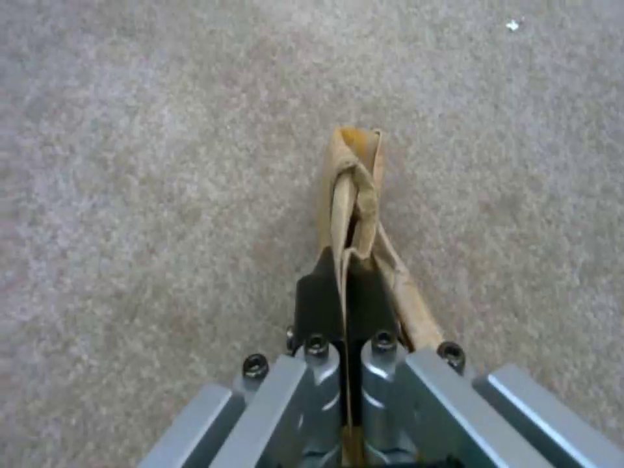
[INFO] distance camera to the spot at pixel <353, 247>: 4.9 inches
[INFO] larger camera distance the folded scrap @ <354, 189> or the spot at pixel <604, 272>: the spot at pixel <604, 272>
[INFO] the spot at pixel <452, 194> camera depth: 6.9 inches
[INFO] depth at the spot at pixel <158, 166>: 6.6 inches
